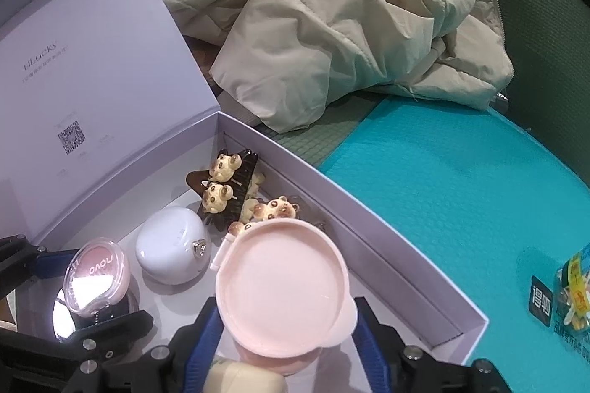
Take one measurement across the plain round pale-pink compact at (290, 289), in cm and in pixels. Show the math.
True size ≈ 5.7 cm
Edges: (222, 319), (346, 266)
Size in the image = sqrt((346 - 222)^2 + (319 - 266)^2) = 135 px
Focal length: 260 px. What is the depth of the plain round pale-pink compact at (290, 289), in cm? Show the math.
Depth = focal length * true size / size in the image = 260 * 5.7 / 135 = 11.0 cm
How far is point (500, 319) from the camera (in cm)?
13.4
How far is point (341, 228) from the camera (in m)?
0.141
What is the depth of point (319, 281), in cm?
10.9
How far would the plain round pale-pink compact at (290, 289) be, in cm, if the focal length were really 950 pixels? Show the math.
Depth = focal length * true size / size in the image = 950 * 5.7 / 135 = 40.1 cm
